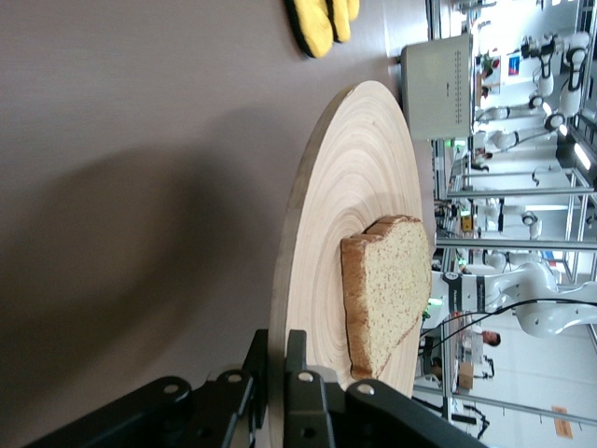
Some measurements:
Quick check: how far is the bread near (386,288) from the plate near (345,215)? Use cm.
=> About 7.6 cm apart.
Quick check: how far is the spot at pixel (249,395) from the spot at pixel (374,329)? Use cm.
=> About 17.9 cm apart.
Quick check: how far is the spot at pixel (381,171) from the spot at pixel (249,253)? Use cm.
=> About 13.9 cm apart.
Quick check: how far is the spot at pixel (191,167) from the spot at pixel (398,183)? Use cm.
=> About 18.2 cm apart.
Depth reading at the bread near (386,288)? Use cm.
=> About 29.0 cm.
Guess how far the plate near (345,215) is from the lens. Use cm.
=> Depth: 25.7 cm.
